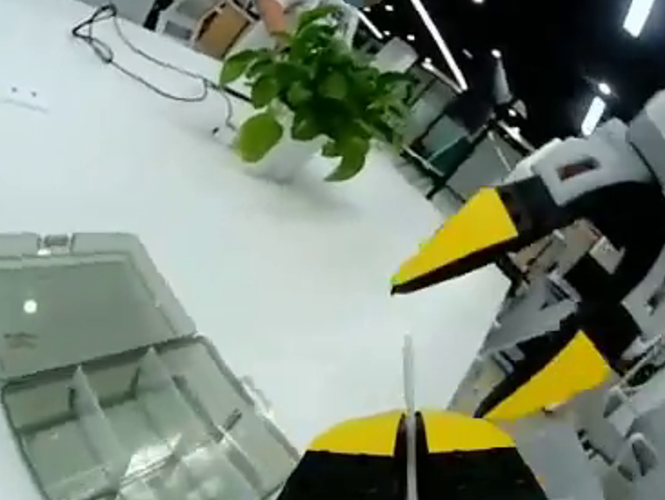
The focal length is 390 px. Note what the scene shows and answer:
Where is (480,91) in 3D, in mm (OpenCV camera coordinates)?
(811, -906, 1924)

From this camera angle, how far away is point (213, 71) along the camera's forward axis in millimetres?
1025

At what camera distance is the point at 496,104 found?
6.221ft

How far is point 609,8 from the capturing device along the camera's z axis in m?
2.195

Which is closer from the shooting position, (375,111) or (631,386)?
(375,111)

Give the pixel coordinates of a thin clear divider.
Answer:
(404, 380)

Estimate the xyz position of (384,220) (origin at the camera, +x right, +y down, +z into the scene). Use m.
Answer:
(0.135, -0.077, 1.000)

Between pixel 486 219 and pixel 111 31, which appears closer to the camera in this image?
pixel 486 219

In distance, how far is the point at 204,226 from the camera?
45.5 cm

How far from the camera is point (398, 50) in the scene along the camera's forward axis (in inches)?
196.10

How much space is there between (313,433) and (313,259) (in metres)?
0.305

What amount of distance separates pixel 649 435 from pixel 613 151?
2.200 metres

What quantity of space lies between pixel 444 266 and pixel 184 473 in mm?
218

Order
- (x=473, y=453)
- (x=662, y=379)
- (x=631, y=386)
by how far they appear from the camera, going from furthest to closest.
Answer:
(x=631, y=386) > (x=662, y=379) > (x=473, y=453)

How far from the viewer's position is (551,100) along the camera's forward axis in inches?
170.40

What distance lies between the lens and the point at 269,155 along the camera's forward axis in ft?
2.157

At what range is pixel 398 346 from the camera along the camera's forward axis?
1.752 ft

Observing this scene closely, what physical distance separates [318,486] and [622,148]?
17.5cm
